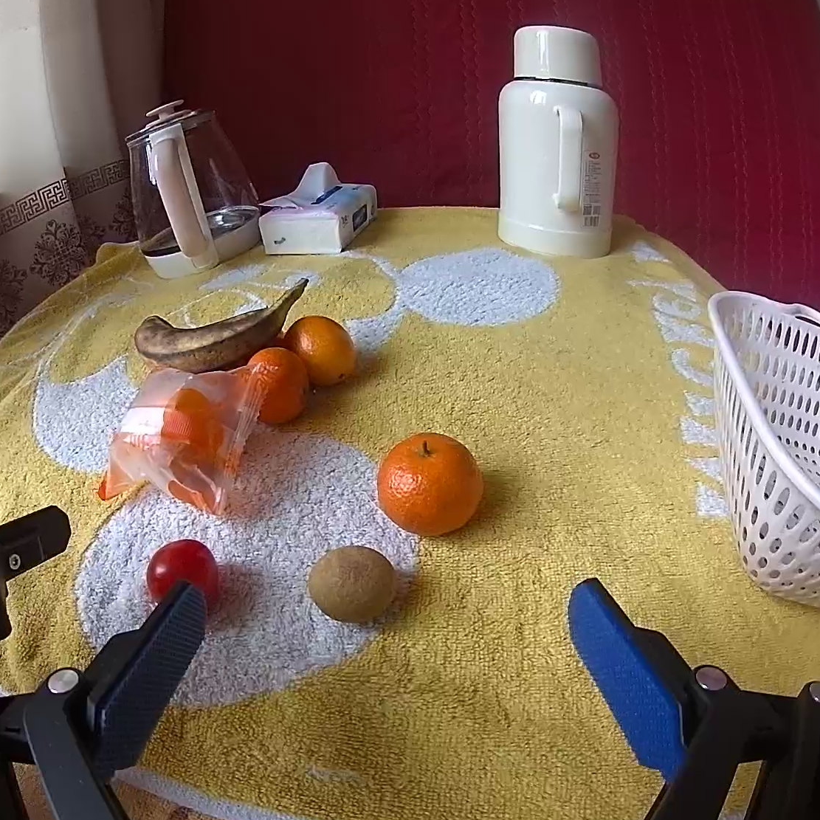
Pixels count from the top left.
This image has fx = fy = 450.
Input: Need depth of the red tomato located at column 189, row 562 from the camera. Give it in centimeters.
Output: 15.1 centimeters
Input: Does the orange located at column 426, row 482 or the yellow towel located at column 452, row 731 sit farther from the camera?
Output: the orange
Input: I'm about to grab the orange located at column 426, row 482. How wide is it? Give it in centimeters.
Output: 3.9 centimeters
